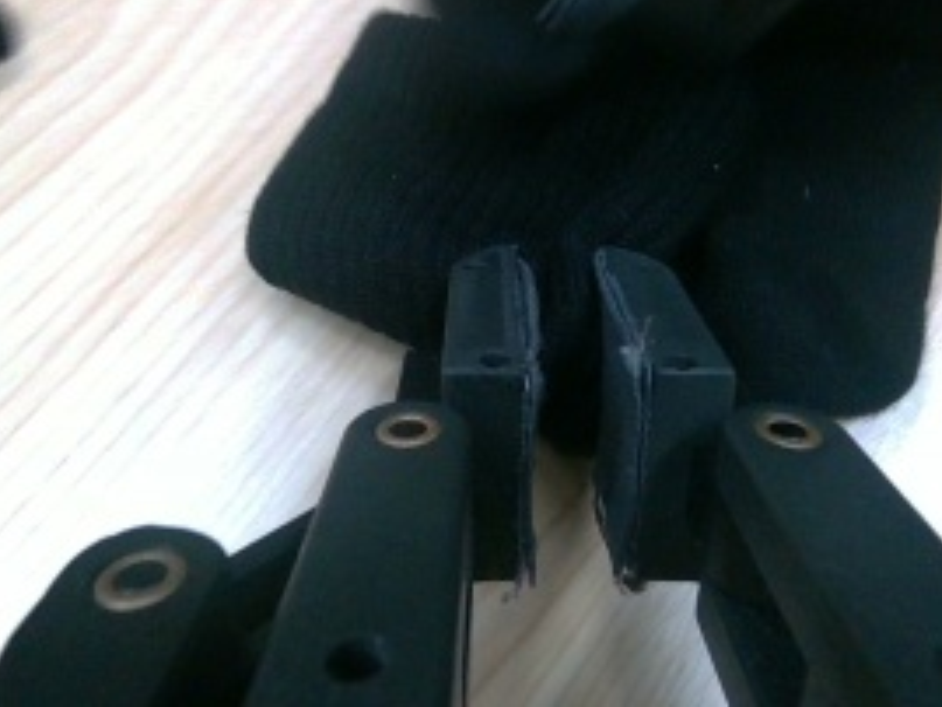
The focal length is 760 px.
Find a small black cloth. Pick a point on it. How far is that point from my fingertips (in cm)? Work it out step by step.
Where the fingertips would meet: at (548, 338), depth ≈ 11.4 cm
Small black cloth: at (754, 169), depth ≈ 11.5 cm
Ahead = object depth − fingertip depth = 11.5 − 11.4 = 0.1 cm
Right of the fingertips ≈ 3.1 cm
Down from the fingertips ≈ -2.5 cm
Total distance = √(ahead² + right² + down²) = √(0.1² + 3.1² + (-2.5)²) = 4.0 cm
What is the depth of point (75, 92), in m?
0.154
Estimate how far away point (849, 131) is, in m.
0.119
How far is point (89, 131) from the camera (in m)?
0.149
